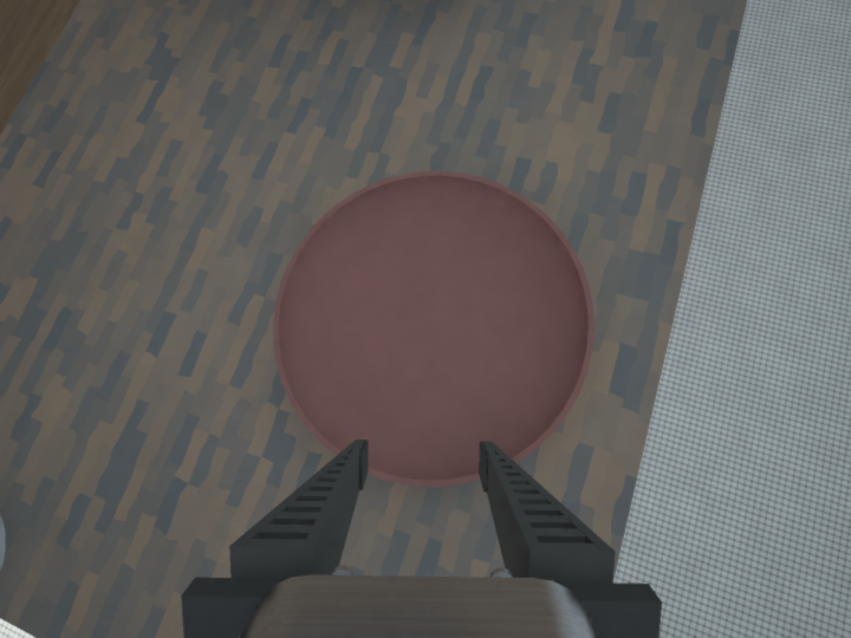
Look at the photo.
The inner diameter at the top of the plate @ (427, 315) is 18.7 cm.
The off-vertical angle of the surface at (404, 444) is 65°.
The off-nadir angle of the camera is 13°.
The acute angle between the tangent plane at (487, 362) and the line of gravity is 90°.
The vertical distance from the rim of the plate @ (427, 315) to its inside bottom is 1.8 cm.
